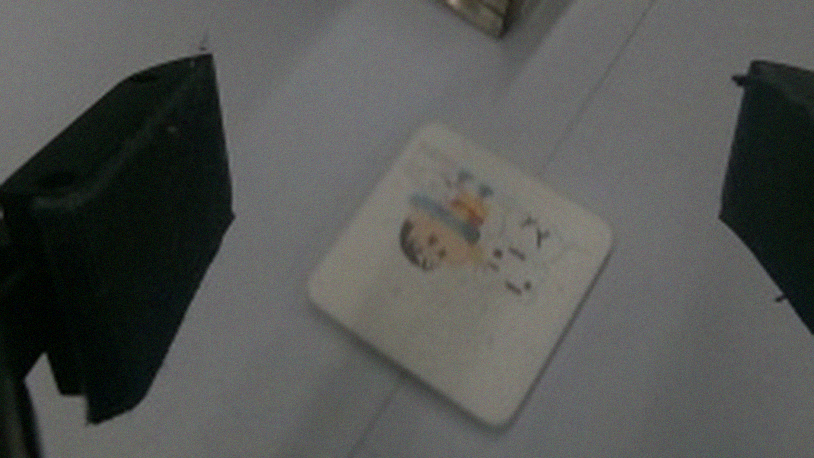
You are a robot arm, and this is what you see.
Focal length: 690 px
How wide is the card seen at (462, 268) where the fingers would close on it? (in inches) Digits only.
2.3
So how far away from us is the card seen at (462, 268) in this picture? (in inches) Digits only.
6.6
